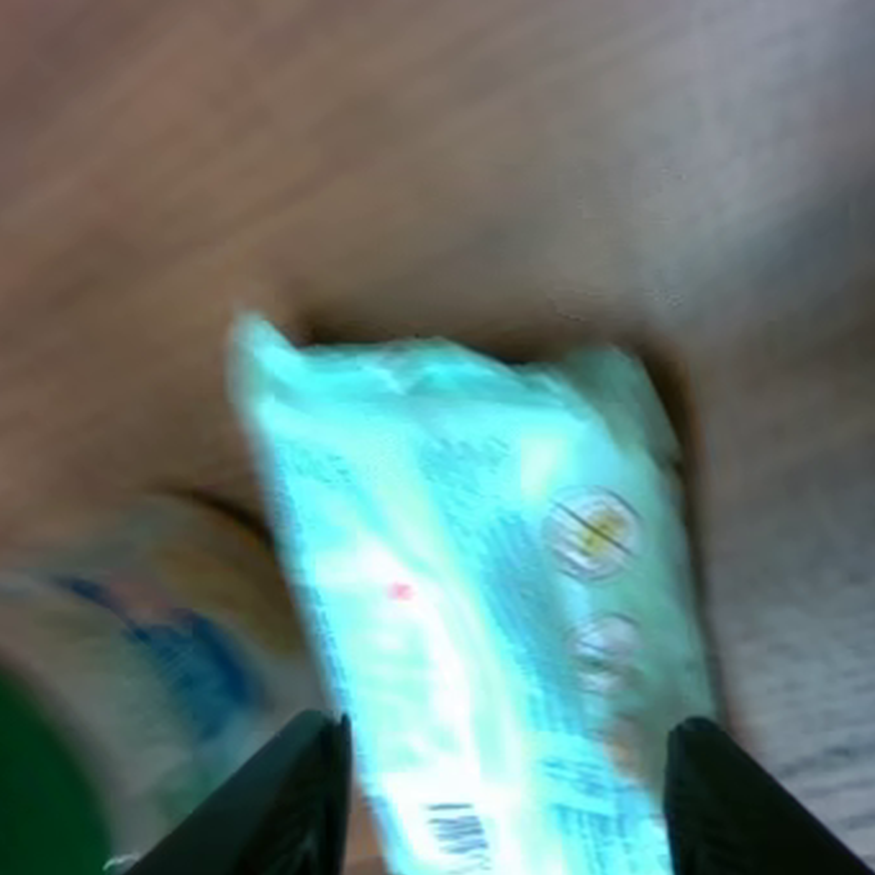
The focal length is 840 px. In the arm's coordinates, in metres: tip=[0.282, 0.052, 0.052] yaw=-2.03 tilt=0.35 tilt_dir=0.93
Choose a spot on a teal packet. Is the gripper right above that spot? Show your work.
Teal packet: at (473, 491)
Where the gripper would land: (598, 595)
Offset right in the picture ≈ -0.020 m
Offset up in the picture ≈ 0.015 m
Picture right, in the arm's axes = (cos(yaw), sin(yaw)) = (cos(-2.03), sin(-2.03)) = (-0.443, -0.896)
Picture up, in the arm's axes = (-sin(yaw), cos(yaw)) = (0.896, -0.443)
Move = offset right × picture right + offset up × picture up = -0.020 × (-0.443, -0.896) + 0.015 × (0.896, -0.443) = (0.022, 0.011) m
New position = tip + move = (0.282, 0.052) + (0.022, 0.011) = (0.304, 0.063) m
Distance to move = √(0.022² + 0.011²) = 0.025 m
Lined up (within 0.02 m)? 0.025 ≥ 0.02, so no
